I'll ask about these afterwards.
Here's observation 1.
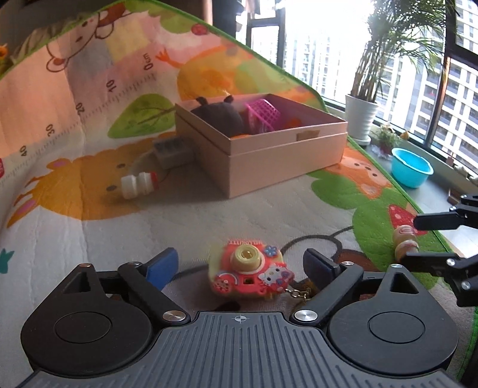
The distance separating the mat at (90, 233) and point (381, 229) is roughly thirty centimetres.
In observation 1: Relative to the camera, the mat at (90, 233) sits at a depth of nineteen centimetres.
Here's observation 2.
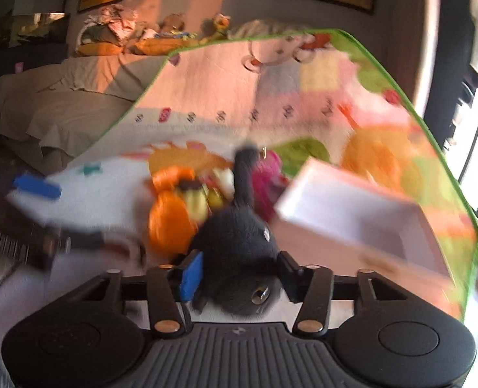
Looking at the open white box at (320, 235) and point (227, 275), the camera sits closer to point (227, 275).
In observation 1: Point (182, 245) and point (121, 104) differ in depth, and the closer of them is point (182, 245).
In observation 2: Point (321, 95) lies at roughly fifty centimetres from the camera.
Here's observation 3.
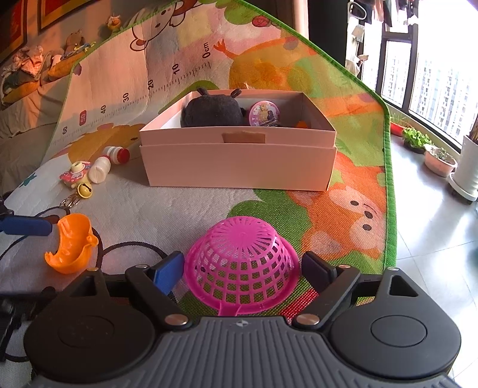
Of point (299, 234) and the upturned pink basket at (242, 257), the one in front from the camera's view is the upturned pink basket at (242, 257).
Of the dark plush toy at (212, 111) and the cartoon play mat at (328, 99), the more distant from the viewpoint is the cartoon play mat.
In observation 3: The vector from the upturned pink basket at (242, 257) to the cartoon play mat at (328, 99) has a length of forty centimetres.
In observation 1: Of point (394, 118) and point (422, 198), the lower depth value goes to point (422, 198).
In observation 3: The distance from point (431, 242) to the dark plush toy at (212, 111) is one hundred seventeen centimetres.
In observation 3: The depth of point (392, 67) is two hundred two centimetres.
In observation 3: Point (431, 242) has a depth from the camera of eighty-one centimetres.
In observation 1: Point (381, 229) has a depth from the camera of twenty centimetres.
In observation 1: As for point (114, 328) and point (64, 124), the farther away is point (64, 124).
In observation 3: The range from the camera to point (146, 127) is twenty-one centimetres.
